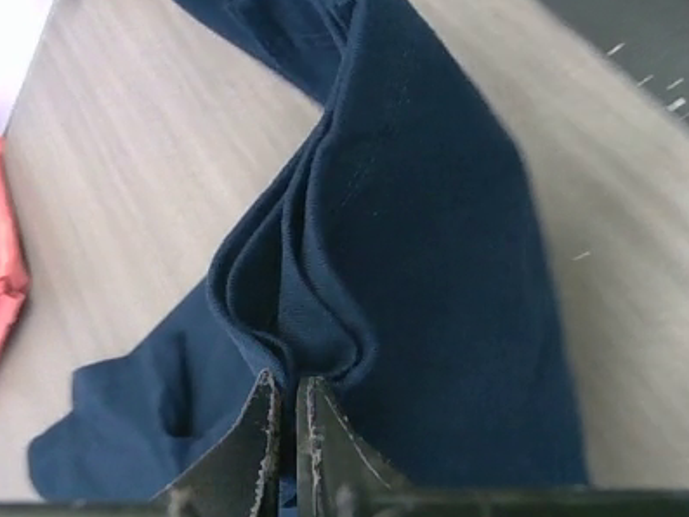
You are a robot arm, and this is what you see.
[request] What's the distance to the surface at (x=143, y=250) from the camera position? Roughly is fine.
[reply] 0.51 metres
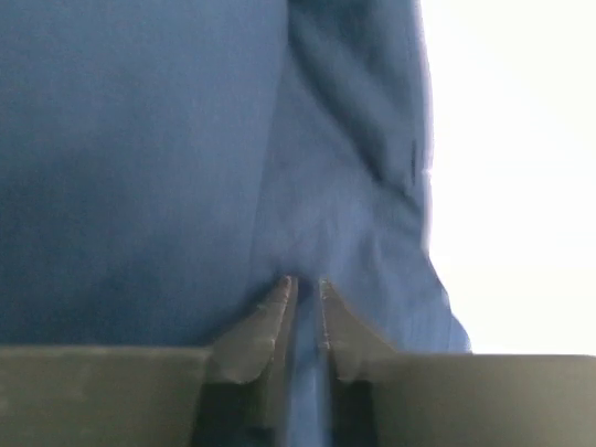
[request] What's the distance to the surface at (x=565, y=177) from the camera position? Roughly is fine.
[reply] 0.16 metres
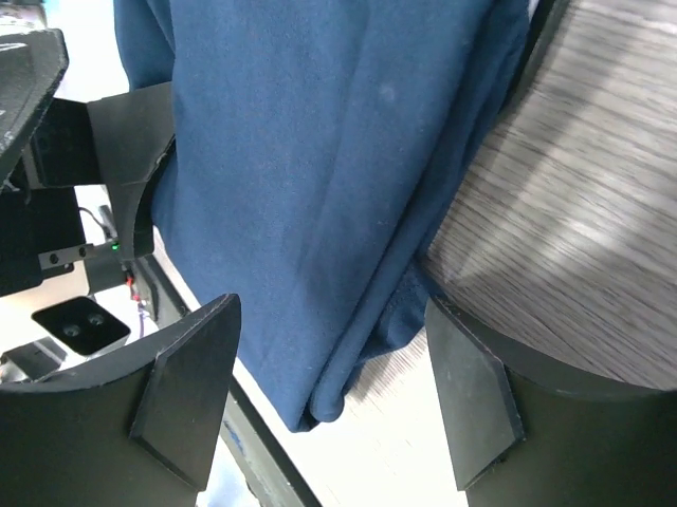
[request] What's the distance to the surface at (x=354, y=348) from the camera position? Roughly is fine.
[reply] 0.17 metres
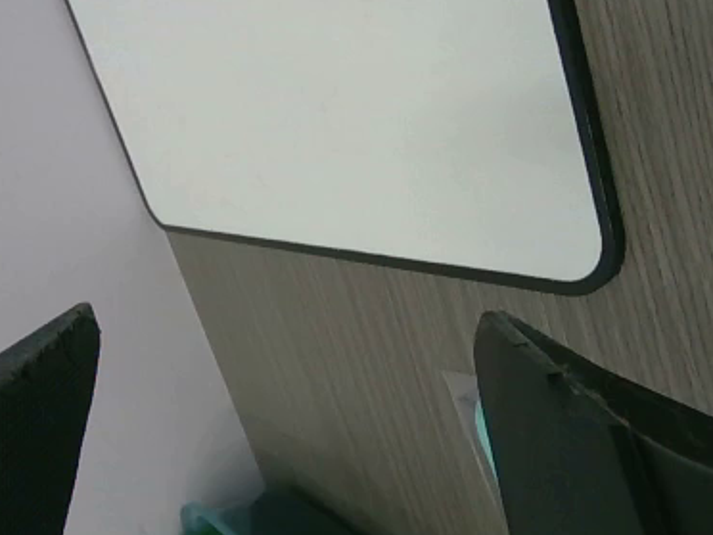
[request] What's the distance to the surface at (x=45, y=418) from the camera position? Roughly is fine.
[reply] 0.11 metres
